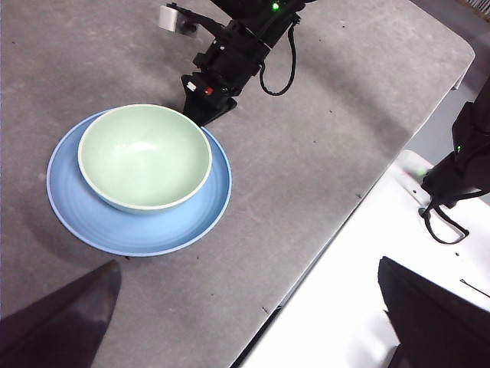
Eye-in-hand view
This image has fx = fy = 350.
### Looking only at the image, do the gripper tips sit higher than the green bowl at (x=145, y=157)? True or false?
False.

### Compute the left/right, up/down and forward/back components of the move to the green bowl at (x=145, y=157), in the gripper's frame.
Measured from the fingertips in the gripper's frame, the green bowl at (x=145, y=157) lies 13.0 cm left, 4.8 cm down and 30.6 cm forward.

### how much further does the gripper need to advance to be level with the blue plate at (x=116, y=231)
The blue plate: 22.7 cm.

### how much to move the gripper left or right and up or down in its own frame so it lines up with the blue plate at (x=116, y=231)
Move the gripper 14.4 cm left and 10.7 cm down.

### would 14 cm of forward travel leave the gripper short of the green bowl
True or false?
True.

